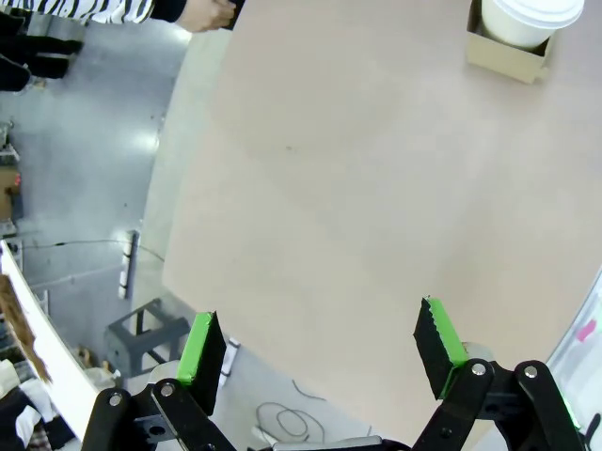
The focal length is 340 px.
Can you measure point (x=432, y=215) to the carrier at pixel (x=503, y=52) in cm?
20.3
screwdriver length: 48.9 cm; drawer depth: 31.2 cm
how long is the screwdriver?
48.9 cm
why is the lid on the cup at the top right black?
it isn't, the lid is white.
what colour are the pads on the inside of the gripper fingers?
the pads are bright green.
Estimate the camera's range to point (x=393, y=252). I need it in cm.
40.8
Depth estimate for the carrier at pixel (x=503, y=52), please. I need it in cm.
26.1
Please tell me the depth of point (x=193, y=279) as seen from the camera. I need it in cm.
57.1
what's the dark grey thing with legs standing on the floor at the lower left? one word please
stool
